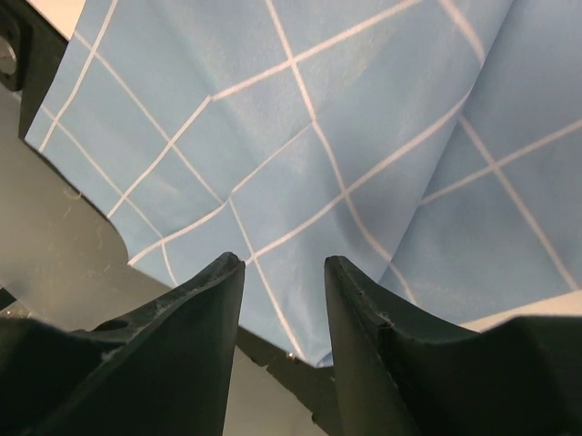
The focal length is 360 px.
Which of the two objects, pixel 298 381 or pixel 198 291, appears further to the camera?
pixel 298 381

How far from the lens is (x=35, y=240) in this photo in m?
0.438

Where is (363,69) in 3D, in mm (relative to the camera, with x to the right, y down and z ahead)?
(38, -76, 181)

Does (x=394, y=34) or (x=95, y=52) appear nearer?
(x=394, y=34)

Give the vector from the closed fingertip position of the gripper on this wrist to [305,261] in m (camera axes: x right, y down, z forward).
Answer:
(0.012, 0.005, 0.058)

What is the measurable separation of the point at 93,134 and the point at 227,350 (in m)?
0.243

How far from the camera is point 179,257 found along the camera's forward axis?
31.6cm

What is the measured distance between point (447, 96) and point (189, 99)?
0.509ft

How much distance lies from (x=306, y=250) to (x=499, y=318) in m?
0.132

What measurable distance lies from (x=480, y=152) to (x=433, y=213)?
0.043 m

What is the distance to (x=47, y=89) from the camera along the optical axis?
28.8cm

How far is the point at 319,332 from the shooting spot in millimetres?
211

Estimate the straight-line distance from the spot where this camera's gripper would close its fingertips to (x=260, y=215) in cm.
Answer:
8.0

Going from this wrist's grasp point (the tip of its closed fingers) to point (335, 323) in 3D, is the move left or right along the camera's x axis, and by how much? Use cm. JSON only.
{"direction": "right", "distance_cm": 1.9}

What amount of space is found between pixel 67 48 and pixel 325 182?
0.211 meters

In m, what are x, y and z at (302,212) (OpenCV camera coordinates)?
(0.008, -0.004, 0.209)

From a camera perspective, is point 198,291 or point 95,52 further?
point 95,52

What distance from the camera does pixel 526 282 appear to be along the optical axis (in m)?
0.208

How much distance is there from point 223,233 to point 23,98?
0.215 meters

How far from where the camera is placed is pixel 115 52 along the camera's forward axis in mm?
239

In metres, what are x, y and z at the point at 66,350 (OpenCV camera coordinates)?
(-0.023, 0.014, 0.038)

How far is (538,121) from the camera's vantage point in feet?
0.541

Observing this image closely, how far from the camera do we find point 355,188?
0.191 m

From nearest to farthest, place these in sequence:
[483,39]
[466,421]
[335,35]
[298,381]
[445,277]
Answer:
[466,421] < [483,39] < [335,35] < [445,277] < [298,381]

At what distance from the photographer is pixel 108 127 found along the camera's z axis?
27.6 cm

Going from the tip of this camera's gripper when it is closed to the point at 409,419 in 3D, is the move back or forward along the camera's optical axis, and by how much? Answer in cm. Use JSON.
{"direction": "back", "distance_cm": 8.8}

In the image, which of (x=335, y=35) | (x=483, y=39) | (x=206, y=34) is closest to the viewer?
(x=483, y=39)
